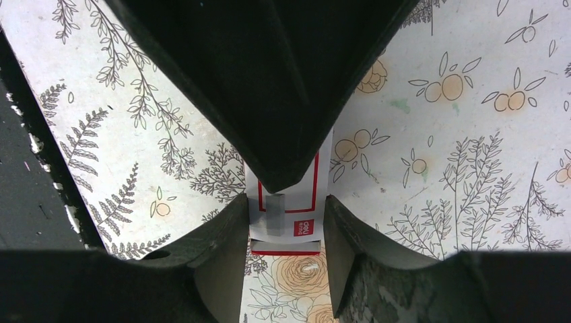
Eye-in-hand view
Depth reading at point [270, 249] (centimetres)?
15.5cm.

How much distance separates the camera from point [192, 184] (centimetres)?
15.1cm.

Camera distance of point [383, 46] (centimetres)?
6.7cm.

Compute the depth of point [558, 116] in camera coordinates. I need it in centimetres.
15.3cm.

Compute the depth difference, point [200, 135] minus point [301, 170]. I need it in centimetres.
5.2cm.

